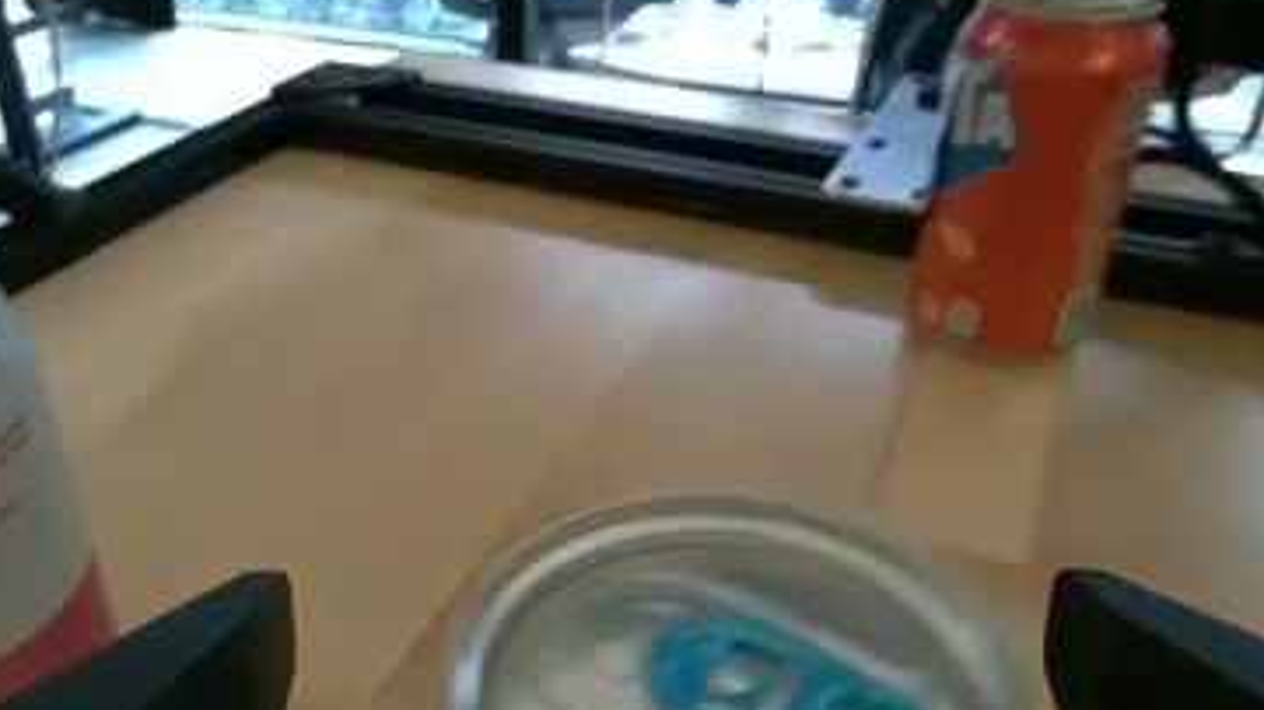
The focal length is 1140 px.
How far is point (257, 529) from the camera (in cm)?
32.6
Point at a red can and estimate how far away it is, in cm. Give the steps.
Position in the image: (1066, 40)
Edges: (942, 133), (1124, 186)
Size in the image = √((1124 − 942)² + (186 − 133)²) = 190 px
Real size ≈ 6.1 cm
Depth = focal length × real size / size in the image = 1140 × 6.1 / 190 = 36.6 cm
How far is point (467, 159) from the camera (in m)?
0.548
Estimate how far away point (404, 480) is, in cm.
34.6
